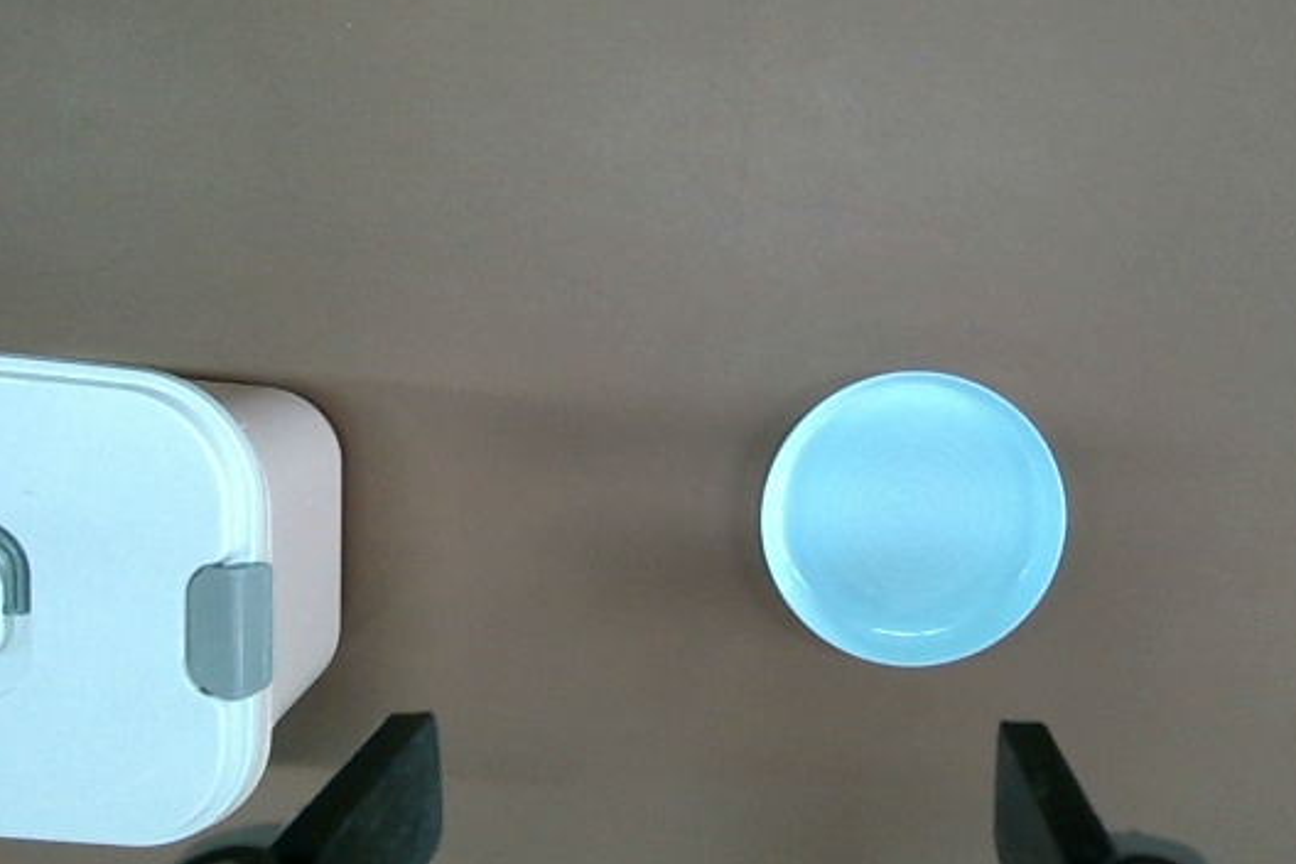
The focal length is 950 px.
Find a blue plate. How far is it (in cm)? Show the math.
Location: (916, 497)
Edge pixels: (762, 520), (1064, 520)
Size in pixels = 1064 - 762 = 302 px
Actual size ≈ 18.2 cm
Distance = focal length * actual size / size in pixels = 950 * 18.2 / 302 = 57.3 cm
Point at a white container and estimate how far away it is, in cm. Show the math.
Location: (170, 509)
Edge pixels: (169, 376), (169, 840)
Size in pixels = 840 - 376 = 464 px
Actual size ≈ 23.0 cm
Distance = focal length * actual size / size in pixels = 950 * 23.0 / 464 = 47.1 cm
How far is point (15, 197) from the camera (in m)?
0.582
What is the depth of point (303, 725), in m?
0.624
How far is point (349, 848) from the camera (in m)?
0.119
